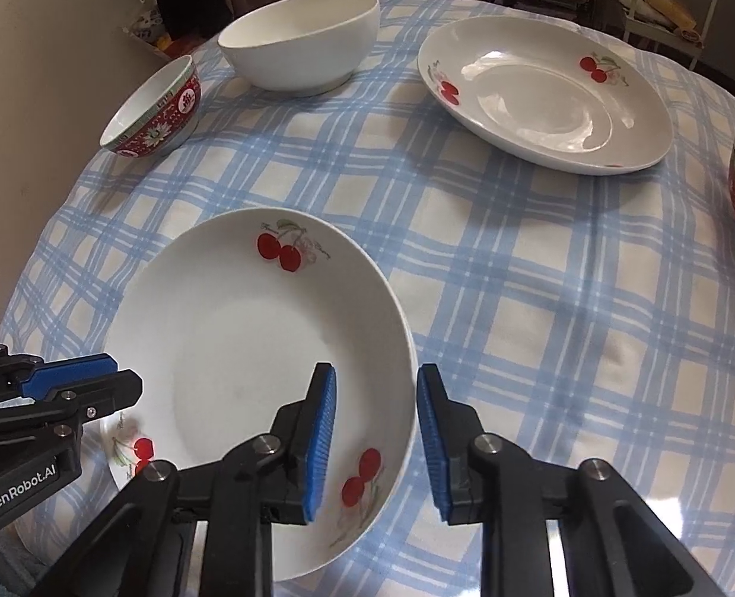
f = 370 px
Estimate how far from the lens the white cherry-print plate at pixel (234,338) is.
19.0 cm
Estimate how far from the lens the plain white bowl at pixel (298,42) is.
19.4 cm
Estimate how far from the lens point (499,176) is.
19.6 cm
Estimate how far from the lens point (377,408) is.
15.3 cm
Estimate how far from the lens point (614,443) is.
13.6 cm
Estimate how far from the lens point (92,163) is.
33.7 cm
